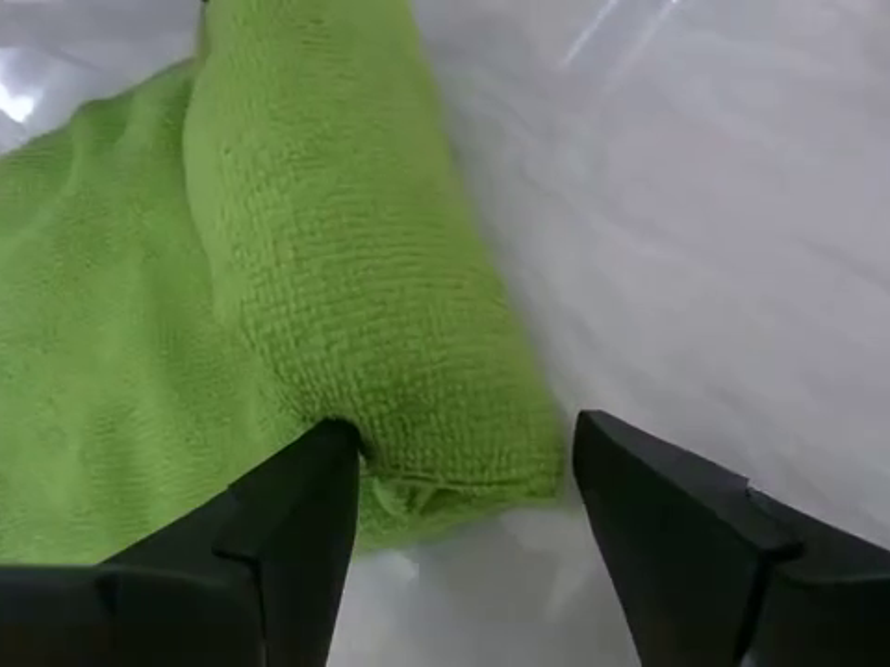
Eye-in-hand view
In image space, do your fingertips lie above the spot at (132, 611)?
Yes.

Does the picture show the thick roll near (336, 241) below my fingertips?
No.

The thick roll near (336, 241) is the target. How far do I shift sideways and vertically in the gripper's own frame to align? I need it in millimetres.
Left by 26 millimetres / up by 35 millimetres.

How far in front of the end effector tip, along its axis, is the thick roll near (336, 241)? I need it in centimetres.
1.3 centimetres.

